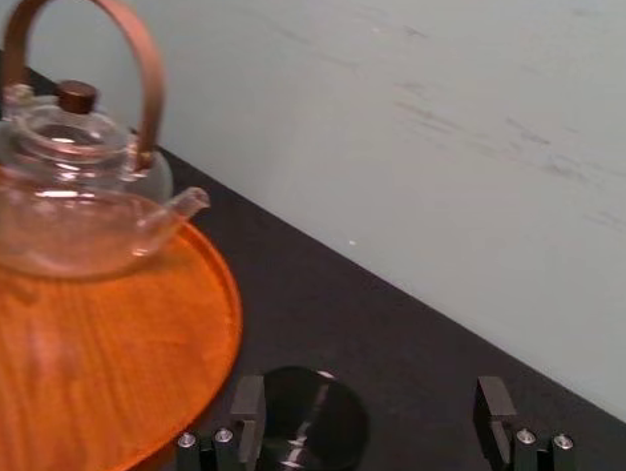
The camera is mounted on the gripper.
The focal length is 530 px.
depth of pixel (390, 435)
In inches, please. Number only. 14
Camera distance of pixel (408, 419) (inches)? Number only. 14
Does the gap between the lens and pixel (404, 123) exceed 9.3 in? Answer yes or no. yes
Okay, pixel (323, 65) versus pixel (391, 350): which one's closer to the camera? pixel (391, 350)
